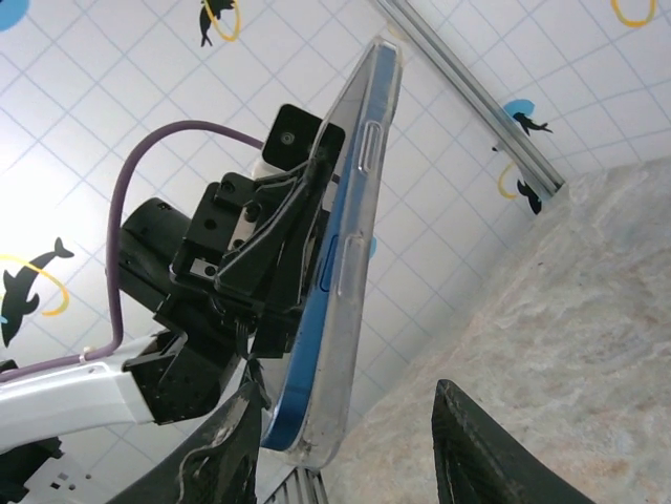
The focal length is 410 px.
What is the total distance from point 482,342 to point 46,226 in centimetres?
71.2

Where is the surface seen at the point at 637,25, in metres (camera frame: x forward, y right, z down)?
(0.497, 0.365, -0.277)

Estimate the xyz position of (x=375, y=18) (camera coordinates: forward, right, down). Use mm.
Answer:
(758, 68, -435)

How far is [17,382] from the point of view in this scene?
34.1 cm

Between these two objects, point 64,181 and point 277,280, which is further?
point 64,181

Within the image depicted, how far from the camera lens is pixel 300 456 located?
10.2cm

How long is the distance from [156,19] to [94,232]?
37.1 centimetres

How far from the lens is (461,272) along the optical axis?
0.813 metres

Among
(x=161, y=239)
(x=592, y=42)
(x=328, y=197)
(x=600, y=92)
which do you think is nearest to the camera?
(x=328, y=197)

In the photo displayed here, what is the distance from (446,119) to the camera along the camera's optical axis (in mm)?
795

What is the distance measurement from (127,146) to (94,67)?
0.443ft

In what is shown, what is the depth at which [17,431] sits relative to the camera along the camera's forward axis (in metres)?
0.330

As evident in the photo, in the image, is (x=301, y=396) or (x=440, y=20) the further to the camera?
(x=440, y=20)

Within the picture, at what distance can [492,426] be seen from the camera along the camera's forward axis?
7.0cm

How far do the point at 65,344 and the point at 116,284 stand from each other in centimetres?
49.7

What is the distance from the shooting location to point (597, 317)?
46.9 cm

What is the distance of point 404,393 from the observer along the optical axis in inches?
26.35

